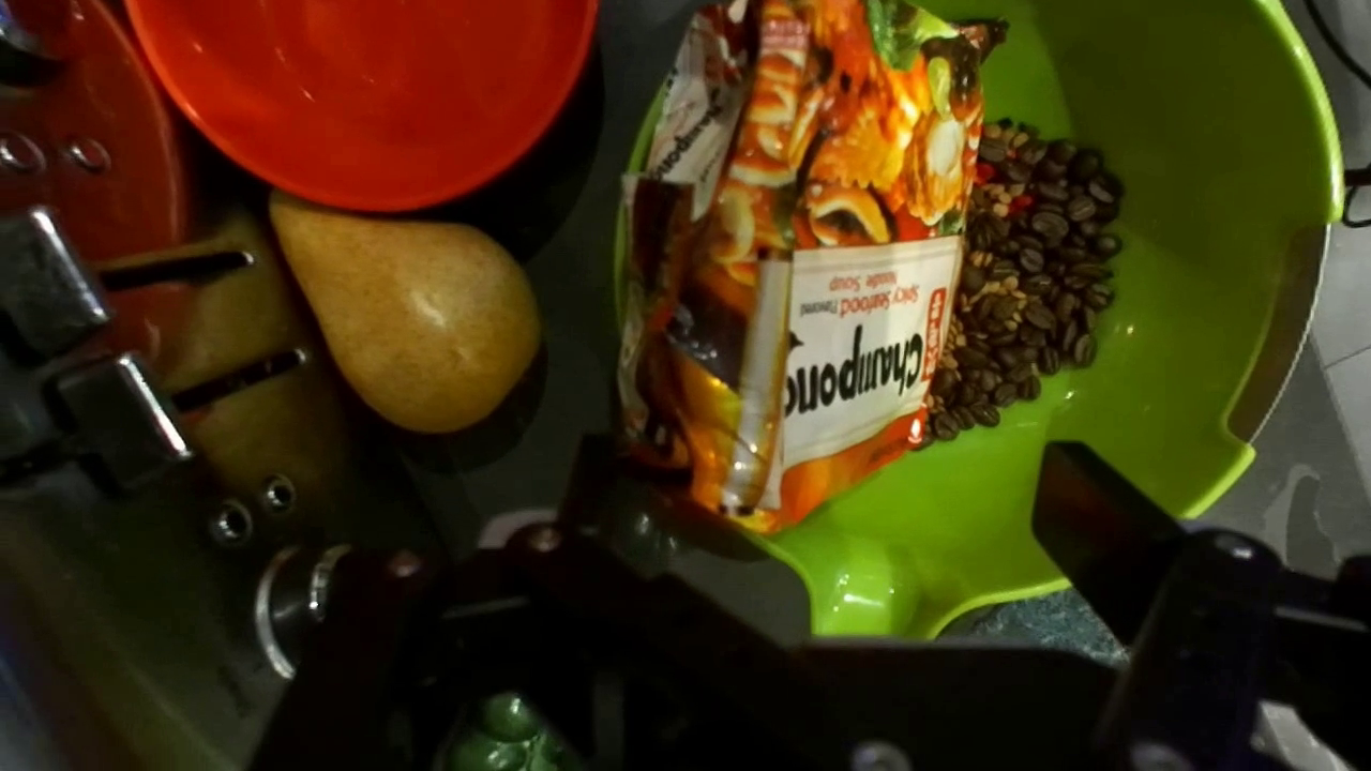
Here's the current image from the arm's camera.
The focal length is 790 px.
[request] If the shiny orange-red noodle packet at (845,214) and the pear at (417,311) swapped places, which way would the pear at (417,311) have to move across the image, right or left? Format: JSON
[reply] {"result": "right"}
[request] If the photo were cut vertically halfway between the shiny orange-red noodle packet at (845,214) and the pear at (417,311), would the shiny orange-red noodle packet at (845,214) be on the left or right piece? Format: JSON
[reply] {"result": "right"}
